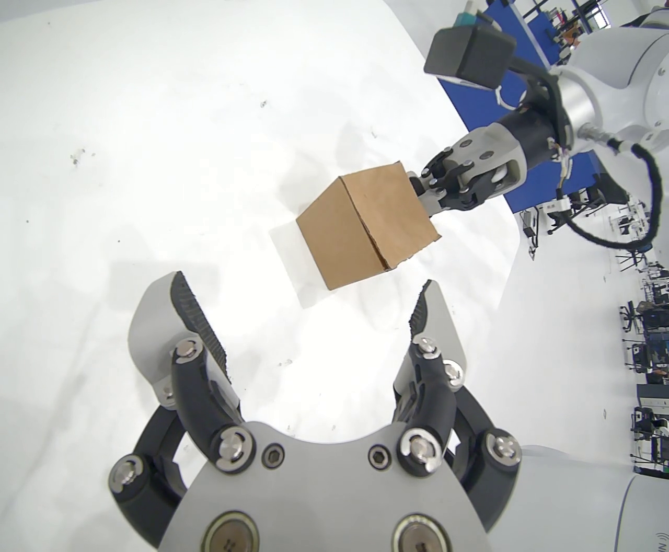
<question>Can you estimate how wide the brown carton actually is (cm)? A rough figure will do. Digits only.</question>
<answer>11</answer>
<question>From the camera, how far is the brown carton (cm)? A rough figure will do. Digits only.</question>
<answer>20</answer>
